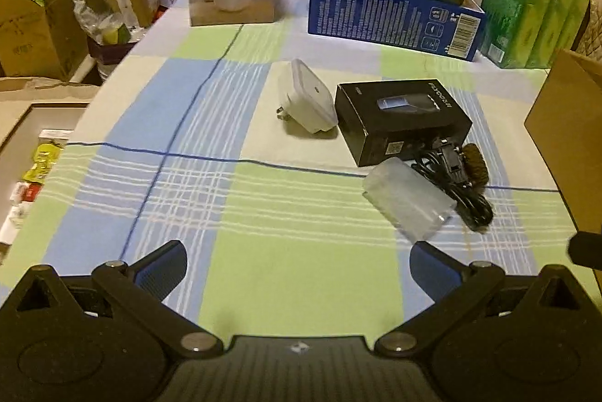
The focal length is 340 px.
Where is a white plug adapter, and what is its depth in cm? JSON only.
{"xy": [305, 99], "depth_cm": 30.8}
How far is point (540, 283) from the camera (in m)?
0.070
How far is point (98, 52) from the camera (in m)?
0.913
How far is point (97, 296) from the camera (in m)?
0.078
